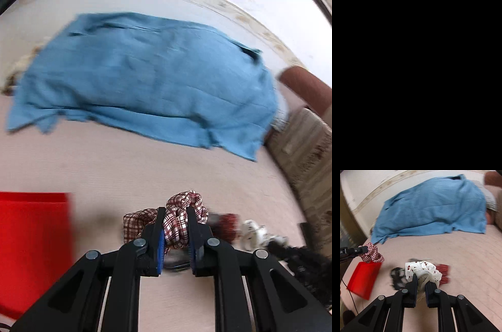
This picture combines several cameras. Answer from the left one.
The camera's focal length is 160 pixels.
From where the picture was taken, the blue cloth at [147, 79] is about 392 millimeters away.
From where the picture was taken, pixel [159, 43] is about 419 millimeters away.
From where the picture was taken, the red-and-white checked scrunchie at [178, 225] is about 103 millimeters away.
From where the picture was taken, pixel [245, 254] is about 66 millimeters away.
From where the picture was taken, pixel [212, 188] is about 404 millimeters away.
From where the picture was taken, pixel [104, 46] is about 379 millimeters away.
